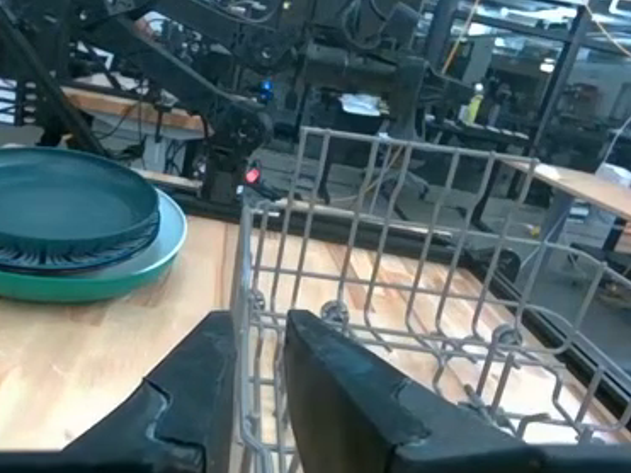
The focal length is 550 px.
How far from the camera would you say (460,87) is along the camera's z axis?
0.73 m

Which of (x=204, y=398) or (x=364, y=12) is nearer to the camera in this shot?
(x=204, y=398)

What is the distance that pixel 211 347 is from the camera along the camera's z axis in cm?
8.6

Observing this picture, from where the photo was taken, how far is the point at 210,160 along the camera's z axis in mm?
737

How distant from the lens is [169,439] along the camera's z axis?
59mm

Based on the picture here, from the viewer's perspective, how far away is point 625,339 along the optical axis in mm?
3242

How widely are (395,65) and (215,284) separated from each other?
13.60 inches

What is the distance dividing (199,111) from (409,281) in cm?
34.3

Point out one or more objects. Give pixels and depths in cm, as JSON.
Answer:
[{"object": "dark teal plate", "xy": [39, 203], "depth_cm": 49.6}]

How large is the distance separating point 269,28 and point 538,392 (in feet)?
1.62

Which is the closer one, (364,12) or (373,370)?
(373,370)

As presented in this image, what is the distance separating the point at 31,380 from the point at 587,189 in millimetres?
3336

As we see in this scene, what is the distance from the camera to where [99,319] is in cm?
42.9

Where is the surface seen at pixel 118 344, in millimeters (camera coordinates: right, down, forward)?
(-149, 82, 403)

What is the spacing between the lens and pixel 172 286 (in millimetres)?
520

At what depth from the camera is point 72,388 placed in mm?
339

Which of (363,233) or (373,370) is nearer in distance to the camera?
(373,370)

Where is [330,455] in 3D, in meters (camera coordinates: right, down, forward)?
(0.002, 0.031, 0.080)
